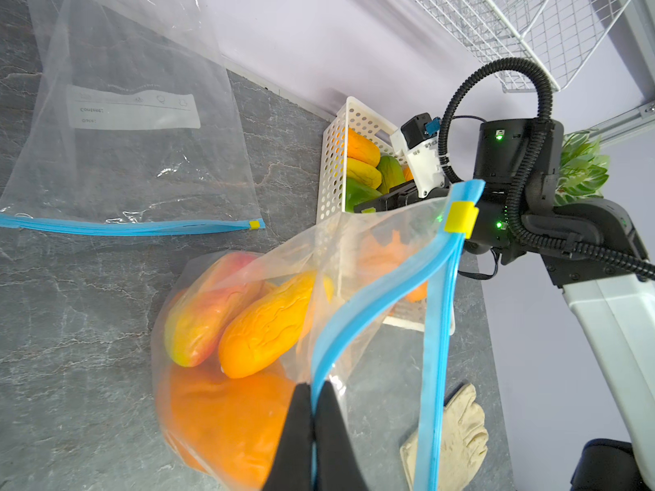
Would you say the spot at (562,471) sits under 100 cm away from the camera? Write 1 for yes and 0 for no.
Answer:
1
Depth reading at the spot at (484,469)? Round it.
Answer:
About 58 cm.
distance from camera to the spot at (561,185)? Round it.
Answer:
About 45 cm.
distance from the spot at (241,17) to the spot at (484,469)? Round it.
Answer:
About 88 cm.
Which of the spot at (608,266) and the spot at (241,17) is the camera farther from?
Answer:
The spot at (241,17).
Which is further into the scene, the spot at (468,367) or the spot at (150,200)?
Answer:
The spot at (468,367).
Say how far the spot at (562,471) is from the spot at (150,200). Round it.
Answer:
About 90 cm.
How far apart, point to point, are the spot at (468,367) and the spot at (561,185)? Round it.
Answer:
About 38 cm.
